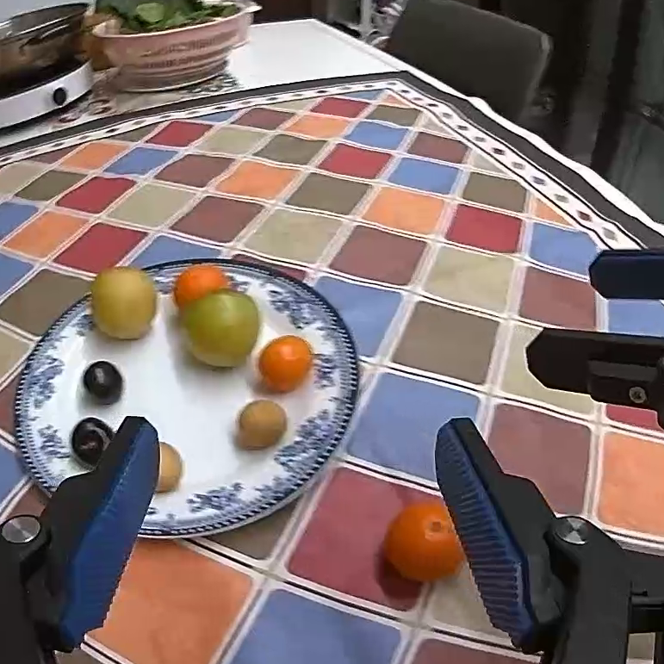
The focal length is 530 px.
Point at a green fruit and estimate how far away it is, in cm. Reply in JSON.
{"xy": [219, 322], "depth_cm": 30.7}
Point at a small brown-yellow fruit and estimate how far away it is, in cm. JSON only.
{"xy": [262, 419], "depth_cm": 27.6}
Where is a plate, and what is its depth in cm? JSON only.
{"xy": [228, 486], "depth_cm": 26.0}
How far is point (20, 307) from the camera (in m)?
0.384
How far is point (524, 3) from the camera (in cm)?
175.3
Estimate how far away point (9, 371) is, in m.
0.332
